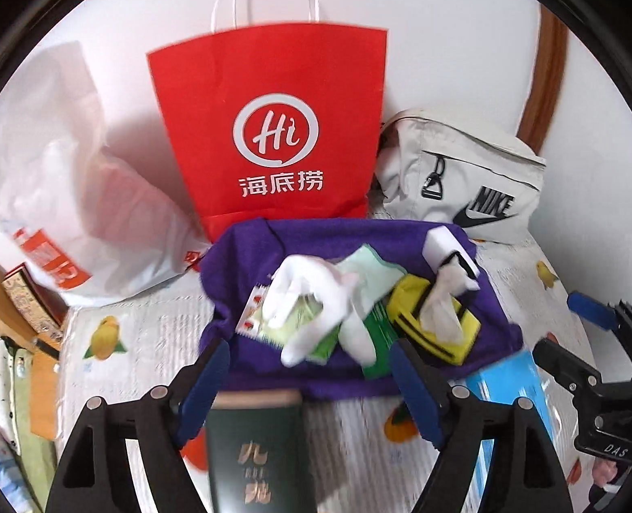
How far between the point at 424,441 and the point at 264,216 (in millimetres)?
323

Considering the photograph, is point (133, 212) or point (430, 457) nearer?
point (430, 457)

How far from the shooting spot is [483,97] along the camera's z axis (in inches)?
13.64

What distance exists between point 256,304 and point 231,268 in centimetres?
5.5

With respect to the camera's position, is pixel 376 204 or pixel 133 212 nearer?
pixel 133 212

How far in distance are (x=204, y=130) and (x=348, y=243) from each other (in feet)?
0.74

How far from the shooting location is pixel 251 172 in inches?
10.28

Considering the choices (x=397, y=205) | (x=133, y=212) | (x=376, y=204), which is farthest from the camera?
(x=376, y=204)

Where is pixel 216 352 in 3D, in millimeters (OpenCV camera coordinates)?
(-41, 39, 92)

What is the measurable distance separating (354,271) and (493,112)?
19.66 inches

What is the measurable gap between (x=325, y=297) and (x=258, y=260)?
0.12m

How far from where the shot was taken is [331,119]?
227 millimetres

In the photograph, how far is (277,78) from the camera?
0.18 meters

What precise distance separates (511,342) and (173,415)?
12.63 inches

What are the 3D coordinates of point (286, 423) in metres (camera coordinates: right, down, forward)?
(-0.021, 0.120, 0.149)

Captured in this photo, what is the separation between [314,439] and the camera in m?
0.19

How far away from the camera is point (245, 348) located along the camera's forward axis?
0.24 metres

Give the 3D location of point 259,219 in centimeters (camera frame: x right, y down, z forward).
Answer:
(-7.2, -4.8, 30.9)

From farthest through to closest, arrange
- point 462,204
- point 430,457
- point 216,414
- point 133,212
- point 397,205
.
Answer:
1. point 397,205
2. point 462,204
3. point 133,212
4. point 430,457
5. point 216,414

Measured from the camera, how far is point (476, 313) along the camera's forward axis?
0.879 ft

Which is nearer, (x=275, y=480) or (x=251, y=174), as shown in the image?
(x=275, y=480)

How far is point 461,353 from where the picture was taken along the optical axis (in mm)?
212

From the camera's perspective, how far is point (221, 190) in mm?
273
